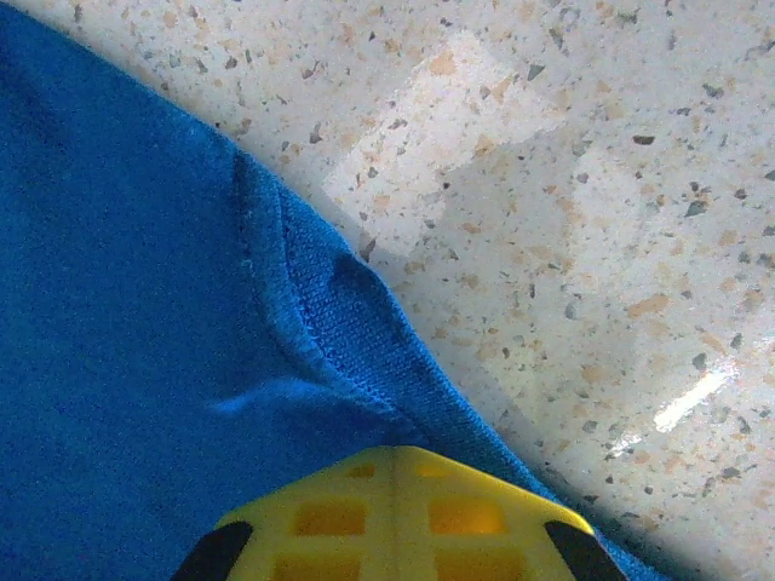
Q: Need to align with the cloth at pixel (202, 350): what's my horizontal and vertical correction? A rough figure will do.
A: 0.05 metres left, 0.01 metres up.
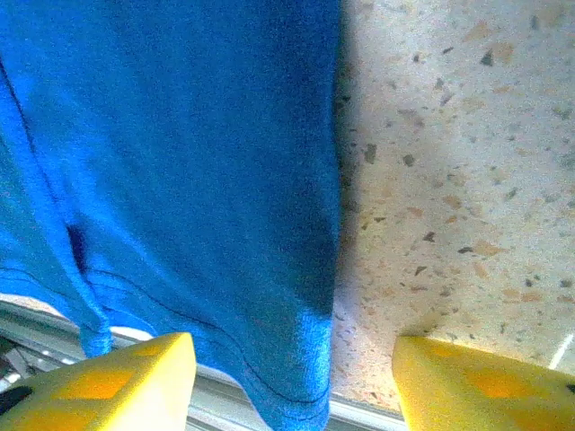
Q: Need to align with the cloth at pixel (171, 199): what's my horizontal and vertical correction? A rough figure will do.
A: 0.03 metres left, 0.04 metres up.
